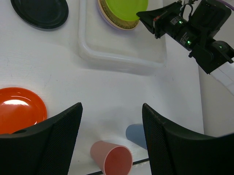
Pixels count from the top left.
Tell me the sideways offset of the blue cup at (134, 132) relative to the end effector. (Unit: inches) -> Taken left-right from the claw, the blue cup at (134, 132) is located 2.5 inches right.
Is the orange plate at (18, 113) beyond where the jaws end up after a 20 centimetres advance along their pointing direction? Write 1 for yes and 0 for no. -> 0
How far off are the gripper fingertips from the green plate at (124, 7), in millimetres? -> The green plate at (124, 7) lies roughly 449 millimetres from the fingertips.
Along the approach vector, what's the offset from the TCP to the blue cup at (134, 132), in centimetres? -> Looking down the gripper's axis, the fingertips are behind the blue cup at (134, 132) by 11.0 centimetres.
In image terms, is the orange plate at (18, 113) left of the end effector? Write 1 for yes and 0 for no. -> 1
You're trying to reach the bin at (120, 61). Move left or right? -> For alignment with the bin at (120, 61), the direction of travel is right.
